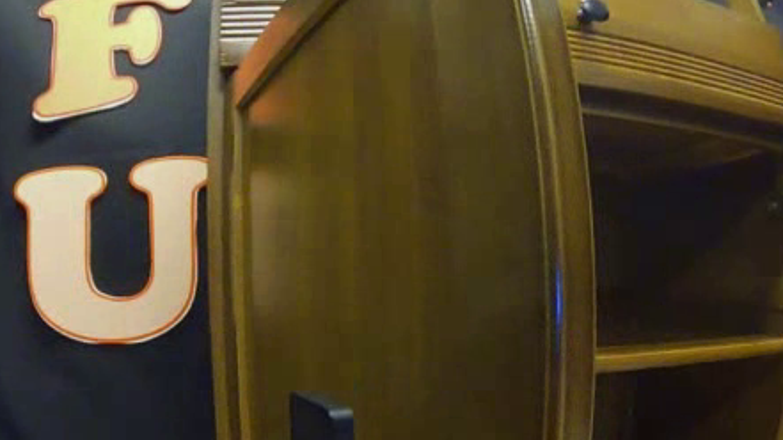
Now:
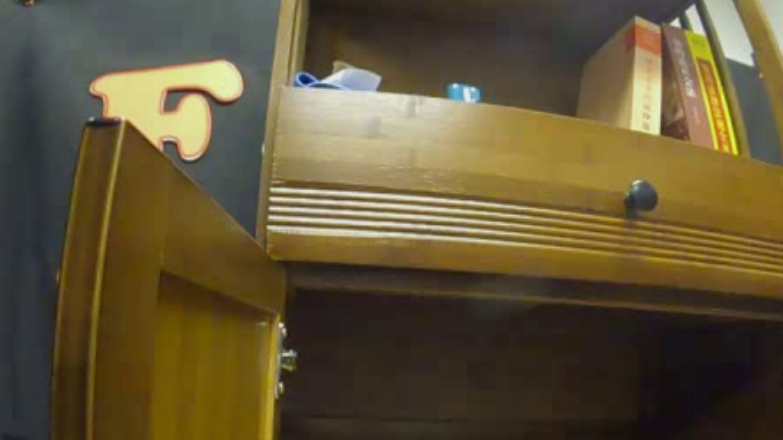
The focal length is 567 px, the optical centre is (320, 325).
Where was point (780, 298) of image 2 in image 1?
[749, 119]
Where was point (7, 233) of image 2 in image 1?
out of view
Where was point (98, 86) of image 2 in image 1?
[46, 9]
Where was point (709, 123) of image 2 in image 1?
out of view
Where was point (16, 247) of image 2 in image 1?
out of view
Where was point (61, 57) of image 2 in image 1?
out of view
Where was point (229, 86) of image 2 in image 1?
out of view
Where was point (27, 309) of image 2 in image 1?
out of view
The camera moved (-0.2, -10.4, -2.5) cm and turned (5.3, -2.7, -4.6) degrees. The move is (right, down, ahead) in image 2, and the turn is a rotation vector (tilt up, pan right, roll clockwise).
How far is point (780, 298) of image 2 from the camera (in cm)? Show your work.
In image 1: (749, 119)
Lens distortion: too large to triangulate
Depth ≈ 35.7 cm
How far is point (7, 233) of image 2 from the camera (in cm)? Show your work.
In image 1: out of view, so can't triangulate
Depth ≈ 86.2 cm
